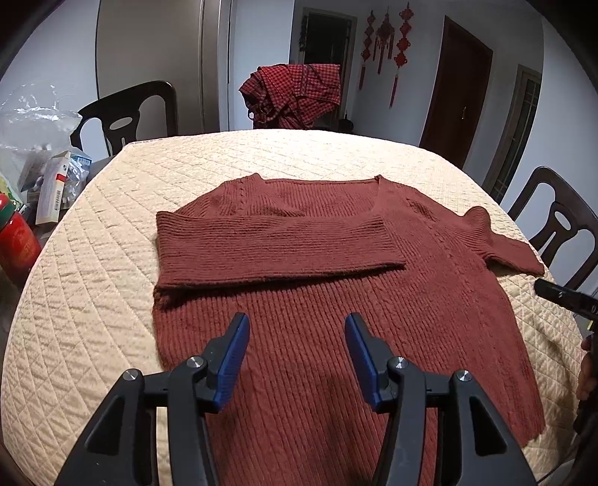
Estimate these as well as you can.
[INFO] larger camera distance the spot at (396, 98) or the sweater at pixel (336, 318): the spot at (396, 98)
[INFO] larger camera distance the spot at (442, 136) or the spot at (172, 148): the spot at (442, 136)
[INFO] larger camera distance the spot at (182, 296) or the spot at (392, 70): the spot at (392, 70)
[INFO] larger camera distance the spot at (234, 187) or the spot at (172, 292): the spot at (234, 187)
[INFO] the spot at (234, 187)–the sweater at pixel (336, 318) distance: 183 mm
